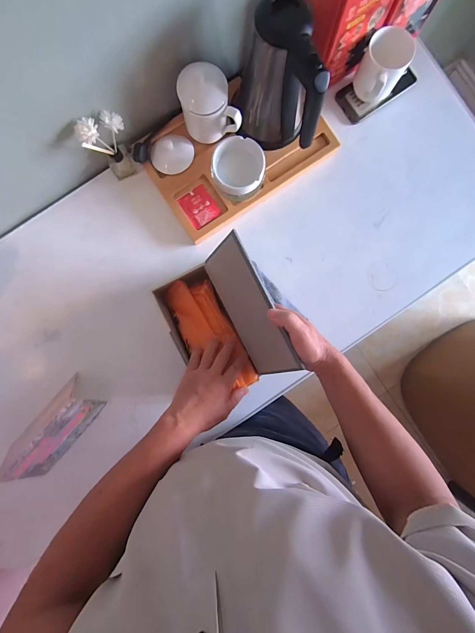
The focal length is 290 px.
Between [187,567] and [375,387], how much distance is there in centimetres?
139.5

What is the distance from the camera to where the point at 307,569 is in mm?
194

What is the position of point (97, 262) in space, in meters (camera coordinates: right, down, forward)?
(-0.299, -0.114, 0.620)

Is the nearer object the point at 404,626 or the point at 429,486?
the point at 404,626

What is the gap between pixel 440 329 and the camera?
1.422m

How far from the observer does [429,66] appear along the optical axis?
2.059 ft

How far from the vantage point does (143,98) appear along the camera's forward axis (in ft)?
1.745

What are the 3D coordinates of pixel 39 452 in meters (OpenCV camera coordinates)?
(-0.370, 0.253, 0.542)

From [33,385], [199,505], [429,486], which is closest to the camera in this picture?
[199,505]

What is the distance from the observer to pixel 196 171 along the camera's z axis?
0.600 meters

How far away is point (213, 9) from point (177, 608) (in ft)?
2.455

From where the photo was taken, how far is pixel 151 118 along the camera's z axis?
0.564 meters

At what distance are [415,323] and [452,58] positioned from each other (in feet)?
4.137

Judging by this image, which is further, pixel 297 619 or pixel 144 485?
pixel 144 485

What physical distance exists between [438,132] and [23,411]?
107.0 centimetres

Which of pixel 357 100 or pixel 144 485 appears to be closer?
pixel 144 485

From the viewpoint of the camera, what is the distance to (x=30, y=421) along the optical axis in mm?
598

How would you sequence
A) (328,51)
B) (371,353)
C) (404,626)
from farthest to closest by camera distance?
1. (371,353)
2. (328,51)
3. (404,626)

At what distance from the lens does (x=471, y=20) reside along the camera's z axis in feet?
4.064

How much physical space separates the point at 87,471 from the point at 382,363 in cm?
131.3

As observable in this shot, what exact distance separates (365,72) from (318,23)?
0.409 ft

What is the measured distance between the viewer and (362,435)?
409mm

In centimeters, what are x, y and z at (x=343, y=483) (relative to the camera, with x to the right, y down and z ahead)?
(14.1, 22.1, 38.4)
